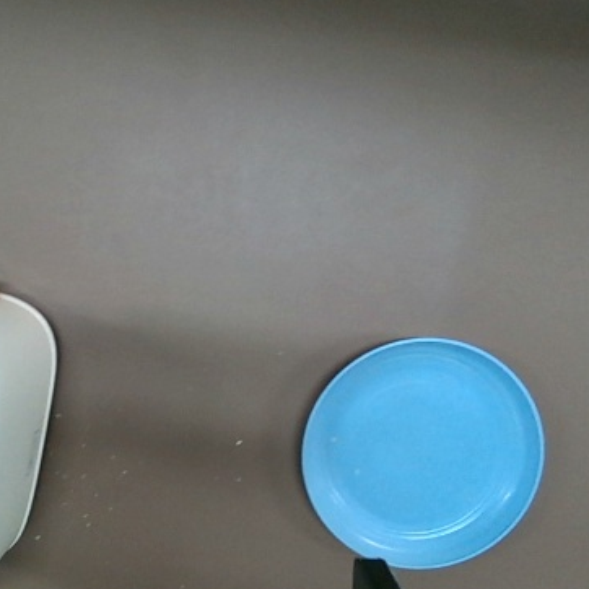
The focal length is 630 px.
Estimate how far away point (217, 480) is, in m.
0.548
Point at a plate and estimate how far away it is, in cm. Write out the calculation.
Position in the image: (422, 449)
Opposite edges: (303, 453), (542, 453)
Size in pixels = 542 − 303 = 239 px
Physical size ≈ 19.7 cm
Depth = focal length × physical size ÷ size in pixels = 630 × 19.7 ÷ 239 = 51.9 cm
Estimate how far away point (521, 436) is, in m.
0.524
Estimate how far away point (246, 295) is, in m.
0.528
